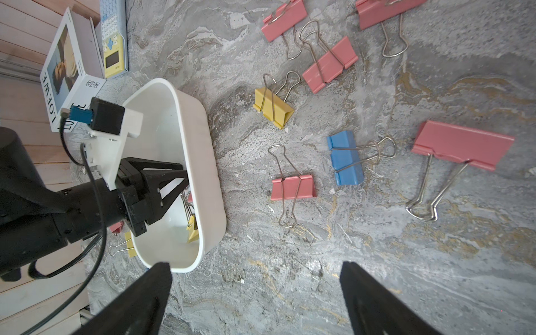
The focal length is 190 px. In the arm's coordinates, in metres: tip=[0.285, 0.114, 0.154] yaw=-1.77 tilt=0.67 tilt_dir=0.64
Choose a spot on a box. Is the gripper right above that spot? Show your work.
Box: pixel (200, 163)
Spot straight below the gripper: (320, 208)
Gap right in the picture ≈ -0.142 m
Gap up in the picture ≈ 0.047 m
Picture right, in the arm's axes = (cos(yaw), sin(yaw)) = (cos(-1.77), sin(-1.77)) = (-0.198, -0.980)
Picture up, in the arm's axes = (-sin(yaw), cos(yaw)) = (0.980, -0.198)
Move = gap right * picture right + gap up * picture up = -0.142 * (-0.198, -0.980) + 0.047 * (0.980, -0.198) = (0.074, 0.130) m
Goal = tip + move = (0.285, 0.114) + (0.074, 0.130) = (0.359, 0.244) m
Length of the move = sqrt(0.074^2 + 0.130^2) = 0.150 m
Lined up (within 0.02 m)? 0.150 >= 0.02, so no
